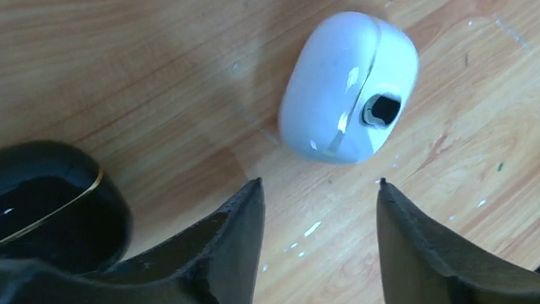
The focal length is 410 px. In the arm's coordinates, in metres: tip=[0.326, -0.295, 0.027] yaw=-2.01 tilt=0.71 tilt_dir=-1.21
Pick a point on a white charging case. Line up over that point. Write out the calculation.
White charging case: at (357, 68)
Spot straight below the gripper: (298, 171)
Error right in the picture ≈ 0.003 m
Error up in the picture ≈ 0.047 m
Picture right, in the arm's axes = (cos(yaw), sin(yaw)) = (cos(-2.01), sin(-2.01)) = (-0.425, -0.905)
Picture up, in the arm's axes = (-sin(yaw), cos(yaw)) = (0.905, -0.425)
Move = error right × picture right + error up × picture up = 0.003 × (-0.425, -0.905) + 0.047 × (0.905, -0.425) = (0.041, -0.023) m
Goal = tip + move = (0.326, -0.295) + (0.041, -0.023) = (0.367, -0.318) m
Distance to move = √(0.041² + (-0.023)²) = 0.047 m
Already lined up (within 0.02 m)? 0.047 ≥ 0.02, so no
